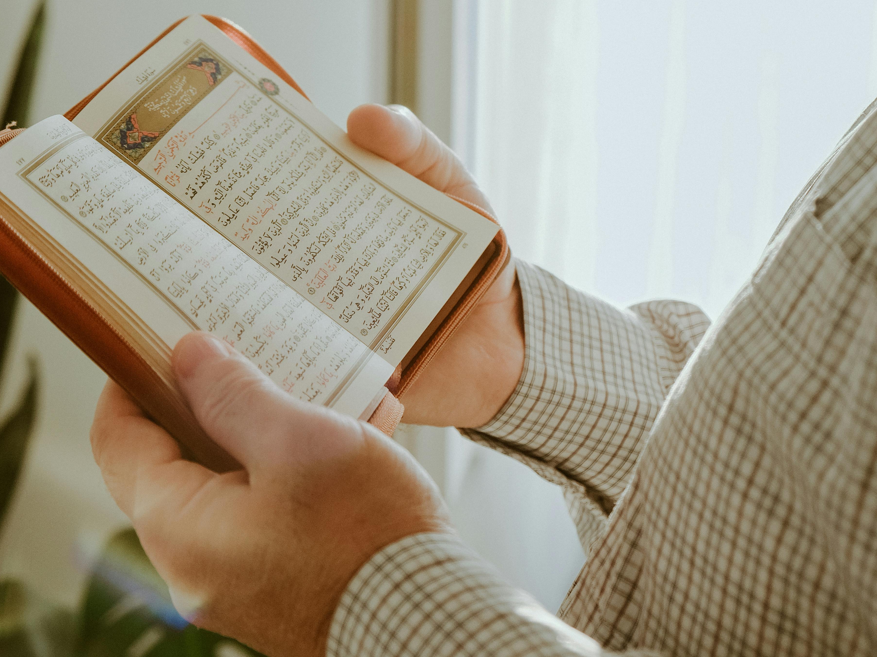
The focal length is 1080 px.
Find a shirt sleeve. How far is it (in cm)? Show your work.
Pixel: (588, 386)
Edges: (555, 480), (619, 308)
Span in pixels = sqrt((619 - 555)^2 + (480 - 308)^2) = 184 px
True span: about 8.0 cm
Distance = focal length * true span / span in pixels = 1080 * 8.0 / 184 = 47.0 cm
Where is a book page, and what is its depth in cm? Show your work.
Pixel: (288, 185)
Edges: (124, 71), (448, 297)
Span in pixels = sqrt((448 - 124)^2 + (297 - 71)^2) = 395 px
True span: about 14.7 cm
Distance = focal length * true span / span in pixels = 1080 * 14.7 / 395 = 40.2 cm
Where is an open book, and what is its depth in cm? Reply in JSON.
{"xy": [226, 234], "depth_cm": 38.4}
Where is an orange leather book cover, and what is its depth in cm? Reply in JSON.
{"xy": [94, 320], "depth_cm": 34.1}
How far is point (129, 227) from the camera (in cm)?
35.8
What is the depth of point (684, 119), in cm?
54.0
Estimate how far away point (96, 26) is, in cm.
76.7
